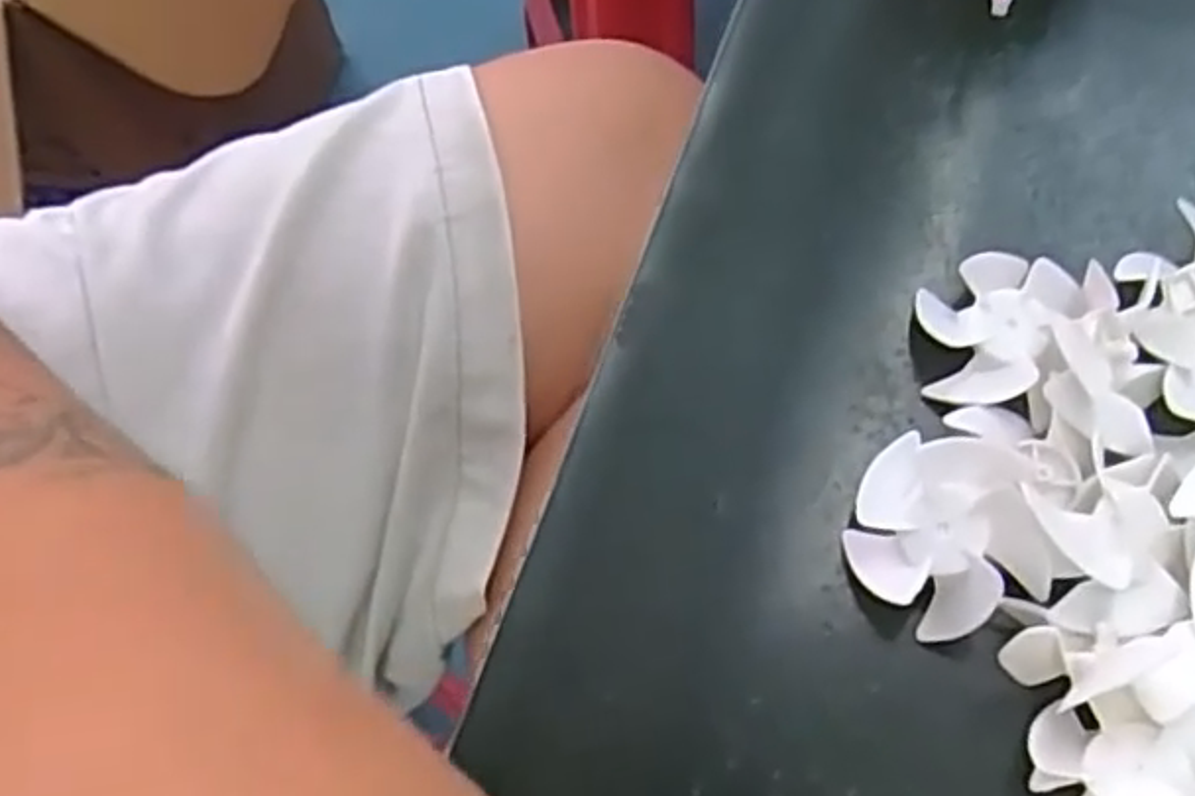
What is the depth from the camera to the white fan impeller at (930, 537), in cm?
23.7
